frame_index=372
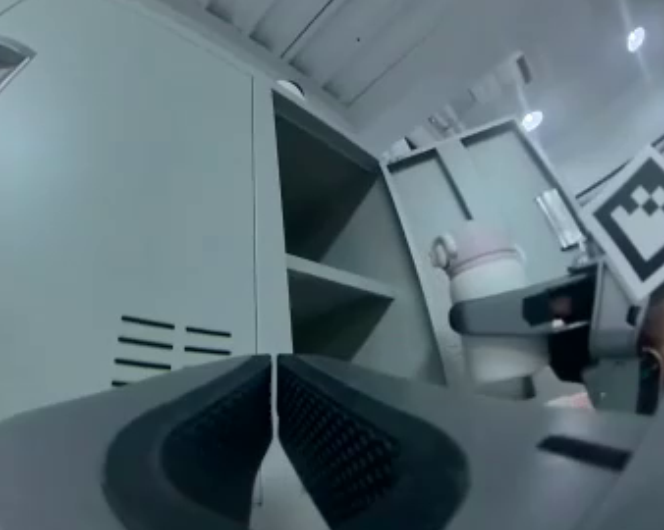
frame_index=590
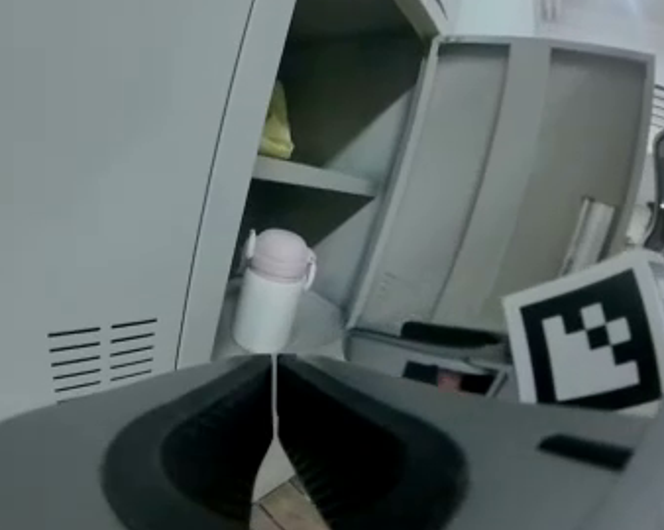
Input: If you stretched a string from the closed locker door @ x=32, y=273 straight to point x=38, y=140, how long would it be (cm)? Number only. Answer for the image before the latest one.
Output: 8.6
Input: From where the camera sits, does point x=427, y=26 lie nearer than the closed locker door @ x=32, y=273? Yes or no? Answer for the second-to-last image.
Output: no
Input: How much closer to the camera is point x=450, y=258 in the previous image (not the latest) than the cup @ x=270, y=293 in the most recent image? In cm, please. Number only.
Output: 4.2
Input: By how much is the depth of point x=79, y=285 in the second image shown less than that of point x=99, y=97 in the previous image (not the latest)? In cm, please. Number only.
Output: 3.5
